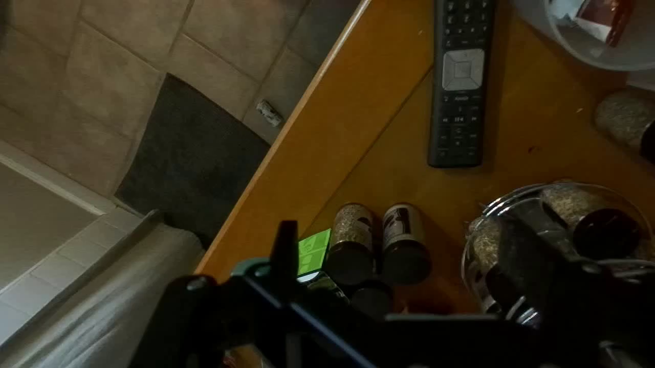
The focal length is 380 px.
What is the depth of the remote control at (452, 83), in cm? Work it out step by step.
True span ~ 4.6 cm
Edges: (433, 82), (486, 85)
Apparent span = sqrt((486 - 433)**2 + (85 - 82)**2) = 53 px
Depth = focal length * true span / apparent span = 380 * 4.6 / 53 = 33.0 cm
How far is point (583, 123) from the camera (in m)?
0.364
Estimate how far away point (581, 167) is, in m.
0.384
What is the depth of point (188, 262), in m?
1.446
